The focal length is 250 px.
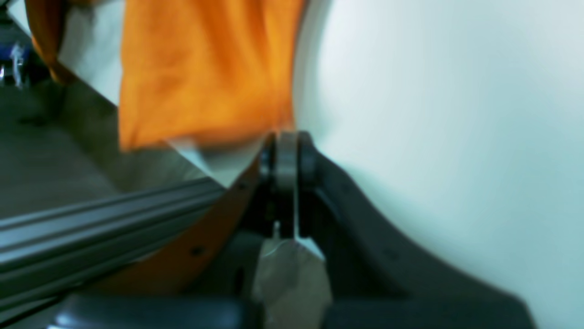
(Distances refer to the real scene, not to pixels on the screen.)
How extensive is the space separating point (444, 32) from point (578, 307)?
0.125 m

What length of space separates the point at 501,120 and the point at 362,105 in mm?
57

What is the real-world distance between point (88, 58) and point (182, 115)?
168mm

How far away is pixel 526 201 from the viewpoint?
100 millimetres

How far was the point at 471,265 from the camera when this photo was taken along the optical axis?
115mm

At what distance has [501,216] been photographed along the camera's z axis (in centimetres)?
10.6

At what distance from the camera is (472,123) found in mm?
103

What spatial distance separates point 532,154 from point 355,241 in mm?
89

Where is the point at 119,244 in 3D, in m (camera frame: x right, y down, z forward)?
(-0.196, 0.090, 0.281)

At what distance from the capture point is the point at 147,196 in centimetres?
32.9

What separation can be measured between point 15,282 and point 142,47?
235mm

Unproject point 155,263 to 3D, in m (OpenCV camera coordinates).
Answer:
(-0.029, 0.021, 0.053)

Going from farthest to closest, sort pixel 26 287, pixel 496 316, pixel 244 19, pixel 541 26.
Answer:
pixel 26 287
pixel 244 19
pixel 541 26
pixel 496 316

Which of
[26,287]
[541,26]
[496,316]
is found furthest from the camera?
[26,287]

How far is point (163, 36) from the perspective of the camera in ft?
0.607

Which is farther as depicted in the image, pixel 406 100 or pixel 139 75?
pixel 139 75

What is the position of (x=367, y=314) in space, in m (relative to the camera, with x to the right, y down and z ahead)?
(0.011, 0.022, 0.037)

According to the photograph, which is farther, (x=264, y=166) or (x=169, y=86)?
(x=169, y=86)

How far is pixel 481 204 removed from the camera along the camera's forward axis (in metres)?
0.108

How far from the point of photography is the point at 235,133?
0.556ft

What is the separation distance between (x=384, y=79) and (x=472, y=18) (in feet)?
0.126

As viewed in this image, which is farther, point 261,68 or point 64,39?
point 64,39

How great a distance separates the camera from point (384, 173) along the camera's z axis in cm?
12.6
